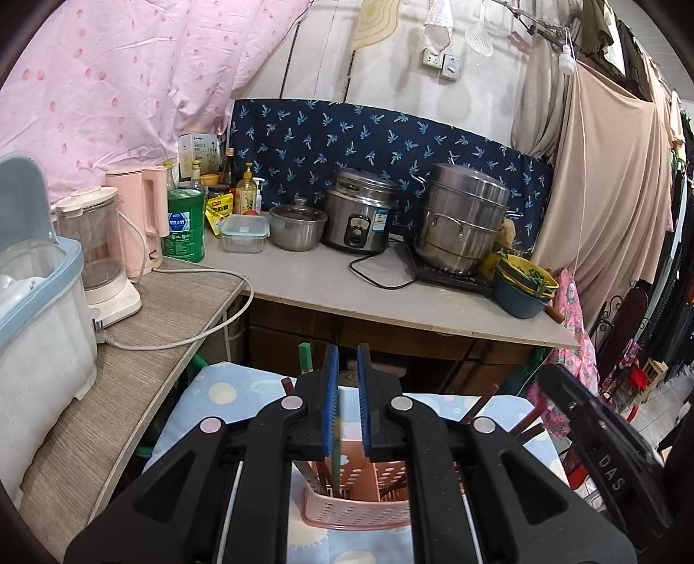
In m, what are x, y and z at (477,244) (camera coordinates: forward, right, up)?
(0.748, 0.398, 0.111)

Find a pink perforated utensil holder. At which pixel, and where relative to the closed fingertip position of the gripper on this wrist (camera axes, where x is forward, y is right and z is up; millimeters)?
[360, 508], offset (39, 11, -163)

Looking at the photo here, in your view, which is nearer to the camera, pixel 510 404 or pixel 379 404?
pixel 379 404

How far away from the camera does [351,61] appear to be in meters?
0.872

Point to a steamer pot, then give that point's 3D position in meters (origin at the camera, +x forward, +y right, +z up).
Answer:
(462, 226), at (0.711, 0.329, 0.157)

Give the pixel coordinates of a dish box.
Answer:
(39, 321)

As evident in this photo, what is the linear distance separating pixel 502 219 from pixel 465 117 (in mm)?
591

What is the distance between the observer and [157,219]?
1.462ft

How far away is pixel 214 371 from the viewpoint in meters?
0.409

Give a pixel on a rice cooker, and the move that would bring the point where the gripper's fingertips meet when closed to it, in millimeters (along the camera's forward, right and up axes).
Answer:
(360, 217), offset (682, 39, 232)

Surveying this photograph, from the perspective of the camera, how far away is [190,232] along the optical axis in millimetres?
579

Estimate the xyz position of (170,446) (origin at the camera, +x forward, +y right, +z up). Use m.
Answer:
(0.255, -0.246, -0.229)

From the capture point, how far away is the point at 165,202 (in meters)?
0.442

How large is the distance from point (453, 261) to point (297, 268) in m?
0.469

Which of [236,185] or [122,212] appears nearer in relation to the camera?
[122,212]

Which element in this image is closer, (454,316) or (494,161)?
(454,316)

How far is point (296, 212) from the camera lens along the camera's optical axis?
799 mm

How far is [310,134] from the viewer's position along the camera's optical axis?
0.953 m

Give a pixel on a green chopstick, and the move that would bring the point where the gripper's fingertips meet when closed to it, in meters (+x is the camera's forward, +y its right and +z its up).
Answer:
[305, 358], offset (0.059, -0.031, -0.022)

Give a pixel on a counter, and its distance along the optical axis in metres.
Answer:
[347, 282], 0.709 metres

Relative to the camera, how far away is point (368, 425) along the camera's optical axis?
0.071 meters

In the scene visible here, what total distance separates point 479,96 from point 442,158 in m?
0.426

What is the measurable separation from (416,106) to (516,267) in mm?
791
